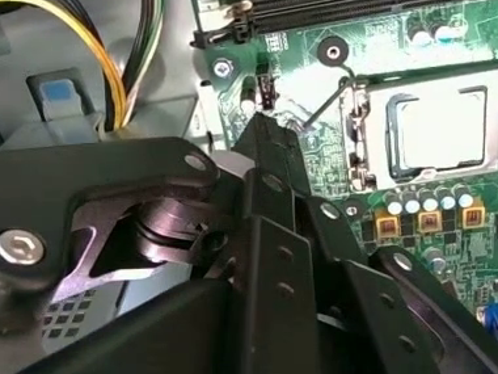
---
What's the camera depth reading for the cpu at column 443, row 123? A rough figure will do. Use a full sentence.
The cpu at column 443, row 123 lies at roughly 207 mm from the camera.

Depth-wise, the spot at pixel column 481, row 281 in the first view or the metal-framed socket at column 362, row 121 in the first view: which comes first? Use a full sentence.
Of the spot at pixel column 481, row 281 in the first view and the metal-framed socket at column 362, row 121 in the first view, nearest the camera position is the metal-framed socket at column 362, row 121 in the first view.

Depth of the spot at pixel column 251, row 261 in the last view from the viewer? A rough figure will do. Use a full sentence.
The scene depth at the spot at pixel column 251, row 261 in the last view is 88 mm.

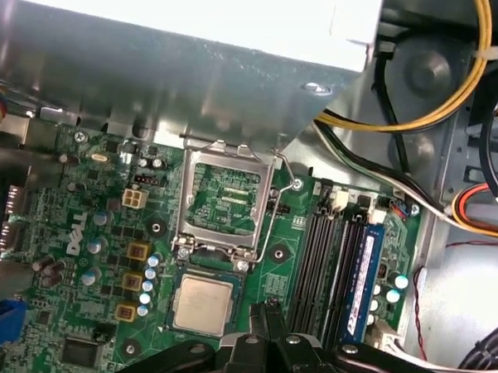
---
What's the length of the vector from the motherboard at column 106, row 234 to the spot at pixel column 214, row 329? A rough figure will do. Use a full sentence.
A string stretched from the motherboard at column 106, row 234 to the spot at pixel column 214, row 329 would measure 86 mm.

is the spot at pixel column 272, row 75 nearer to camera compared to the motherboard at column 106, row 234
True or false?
True.

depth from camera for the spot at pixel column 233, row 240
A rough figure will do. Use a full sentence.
The spot at pixel column 233, row 240 is at a depth of 191 mm.

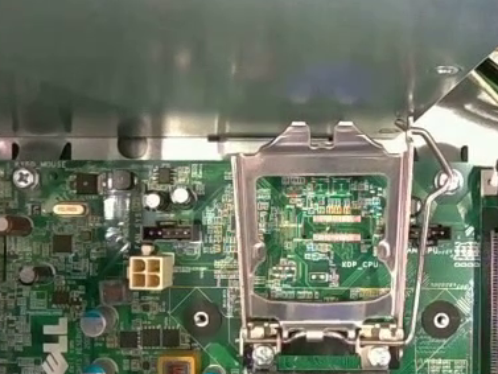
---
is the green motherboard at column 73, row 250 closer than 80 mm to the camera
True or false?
False.

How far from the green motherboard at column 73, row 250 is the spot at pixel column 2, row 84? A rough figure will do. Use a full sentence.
A straight line from the spot at pixel column 2, row 84 to the green motherboard at column 73, row 250 would be 68 mm long.

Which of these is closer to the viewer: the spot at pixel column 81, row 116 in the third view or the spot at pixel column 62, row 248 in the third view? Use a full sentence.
In the comparison between the spot at pixel column 81, row 116 in the third view and the spot at pixel column 62, row 248 in the third view, the closer to the camera is the spot at pixel column 81, row 116 in the third view.

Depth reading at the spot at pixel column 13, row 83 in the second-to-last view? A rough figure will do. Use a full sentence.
The spot at pixel column 13, row 83 in the second-to-last view has a depth from the camera of 145 mm.

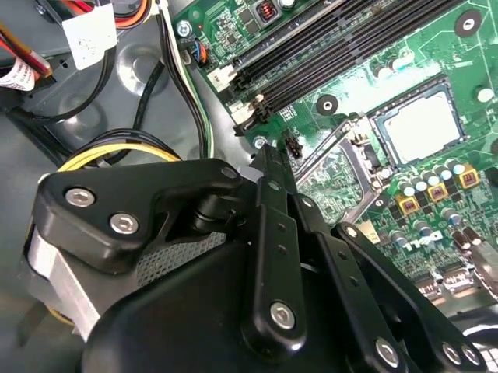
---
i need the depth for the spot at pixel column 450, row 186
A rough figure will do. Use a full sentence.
In this image, the depth of the spot at pixel column 450, row 186 is roughly 192 mm.

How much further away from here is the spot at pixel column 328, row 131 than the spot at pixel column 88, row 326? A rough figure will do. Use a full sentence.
From the camera, the spot at pixel column 328, row 131 is more distant than the spot at pixel column 88, row 326 by 114 mm.

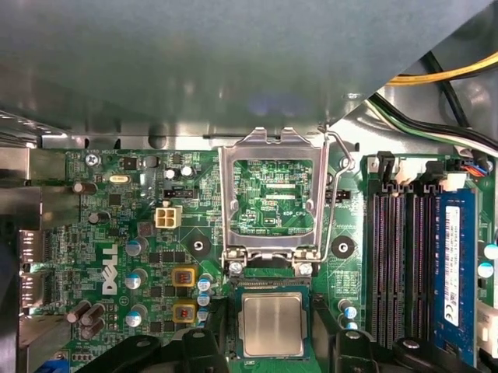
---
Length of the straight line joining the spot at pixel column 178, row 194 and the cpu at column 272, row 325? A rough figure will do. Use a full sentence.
A string stretched from the spot at pixel column 178, row 194 to the cpu at column 272, row 325 would measure 81 mm.

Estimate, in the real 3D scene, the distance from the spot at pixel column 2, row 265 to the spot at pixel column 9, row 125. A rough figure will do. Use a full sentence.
A straight line from the spot at pixel column 2, row 265 to the spot at pixel column 9, row 125 would be 69 mm long.

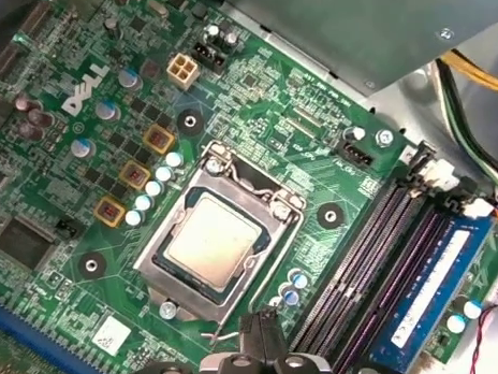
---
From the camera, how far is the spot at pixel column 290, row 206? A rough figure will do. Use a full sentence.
The depth of the spot at pixel column 290, row 206 is 187 mm.

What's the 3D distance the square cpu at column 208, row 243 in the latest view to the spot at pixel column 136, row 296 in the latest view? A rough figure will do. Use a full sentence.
The Euclidean distance from the square cpu at column 208, row 243 in the latest view to the spot at pixel column 136, row 296 in the latest view measures 39 mm.

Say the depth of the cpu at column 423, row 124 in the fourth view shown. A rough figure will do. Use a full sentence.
The z-distance from the camera to the cpu at column 423, row 124 in the fourth view shown is 166 mm.

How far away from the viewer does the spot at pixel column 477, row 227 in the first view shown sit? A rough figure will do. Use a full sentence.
The camera is separated from the spot at pixel column 477, row 227 in the first view shown by 240 mm.

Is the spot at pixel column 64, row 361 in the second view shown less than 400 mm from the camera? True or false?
True.

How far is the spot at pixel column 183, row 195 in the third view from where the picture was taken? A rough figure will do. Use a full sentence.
The depth of the spot at pixel column 183, row 195 in the third view is 157 mm.

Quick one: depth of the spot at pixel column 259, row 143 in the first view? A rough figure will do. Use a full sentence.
The spot at pixel column 259, row 143 in the first view sits 144 mm from the camera.

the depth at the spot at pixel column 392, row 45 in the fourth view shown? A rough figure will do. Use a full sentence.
The camera sees the spot at pixel column 392, row 45 in the fourth view shown at a depth of 155 mm.

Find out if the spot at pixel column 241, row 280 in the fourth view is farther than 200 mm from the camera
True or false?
False.

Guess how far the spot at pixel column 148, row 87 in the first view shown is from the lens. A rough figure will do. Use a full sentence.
The spot at pixel column 148, row 87 in the first view shown lies at roughly 222 mm from the camera.

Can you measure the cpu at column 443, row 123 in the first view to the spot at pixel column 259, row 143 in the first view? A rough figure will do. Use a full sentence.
Between the cpu at column 443, row 123 in the first view and the spot at pixel column 259, row 143 in the first view, the distance is 98 mm.

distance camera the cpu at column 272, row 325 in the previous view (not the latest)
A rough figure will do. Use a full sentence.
In camera coordinates, the cpu at column 272, row 325 in the previous view (not the latest) has a depth of 152 mm.

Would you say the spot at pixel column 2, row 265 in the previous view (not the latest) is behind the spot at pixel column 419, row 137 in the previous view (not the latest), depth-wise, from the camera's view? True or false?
False.

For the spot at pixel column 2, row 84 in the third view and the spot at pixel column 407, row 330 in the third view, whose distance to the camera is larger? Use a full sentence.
Looking at the spot at pixel column 2, row 84 in the third view and the spot at pixel column 407, row 330 in the third view, the one further back is the spot at pixel column 407, row 330 in the third view.

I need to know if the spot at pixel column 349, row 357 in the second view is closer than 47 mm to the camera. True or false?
False.

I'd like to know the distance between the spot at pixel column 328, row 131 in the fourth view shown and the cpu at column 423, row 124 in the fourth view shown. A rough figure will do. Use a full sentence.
distance from the spot at pixel column 328, row 131 in the fourth view shown to the cpu at column 423, row 124 in the fourth view shown is roughly 51 mm

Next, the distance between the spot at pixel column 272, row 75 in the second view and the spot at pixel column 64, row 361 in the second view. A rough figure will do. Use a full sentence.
A straight line from the spot at pixel column 272, row 75 in the second view to the spot at pixel column 64, row 361 in the second view would be 211 mm long.

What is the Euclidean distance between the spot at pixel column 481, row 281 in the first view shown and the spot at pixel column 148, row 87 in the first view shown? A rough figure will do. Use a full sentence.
The real-world distance between the spot at pixel column 481, row 281 in the first view shown and the spot at pixel column 148, row 87 in the first view shown is approximately 184 mm.

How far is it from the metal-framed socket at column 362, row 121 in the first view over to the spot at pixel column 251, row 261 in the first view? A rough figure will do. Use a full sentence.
The actual distance between the metal-framed socket at column 362, row 121 in the first view and the spot at pixel column 251, row 261 in the first view is close to 137 mm.

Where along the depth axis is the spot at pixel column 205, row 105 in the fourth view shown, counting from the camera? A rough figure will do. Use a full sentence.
In camera coordinates, the spot at pixel column 205, row 105 in the fourth view shown has a depth of 180 mm.

